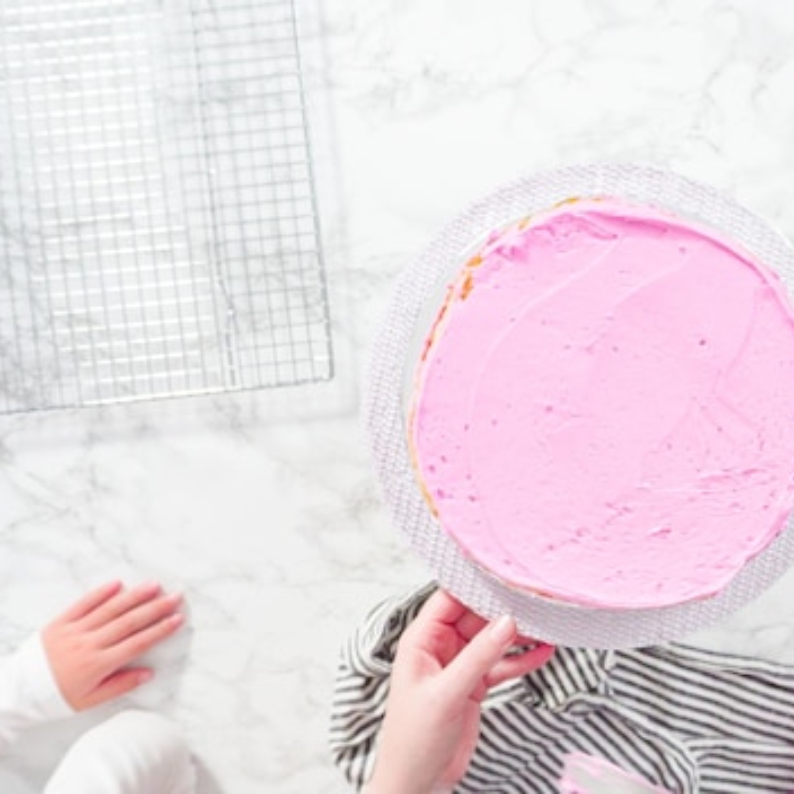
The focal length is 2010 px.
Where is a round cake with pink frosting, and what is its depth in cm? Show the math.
Position in the image: (616, 407)
Opposite edges: (490, 569), (734, 244)
Span in the image = sqrt((734 - 490)^2 + (569 - 244)^2) = 406 px
Actual span: about 23.2 cm
Distance = focal length * actual span / span in the image = 2010 * 23.2 / 406 = 114.9 cm
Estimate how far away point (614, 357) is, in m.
1.146
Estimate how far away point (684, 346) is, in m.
1.149
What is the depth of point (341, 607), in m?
1.406
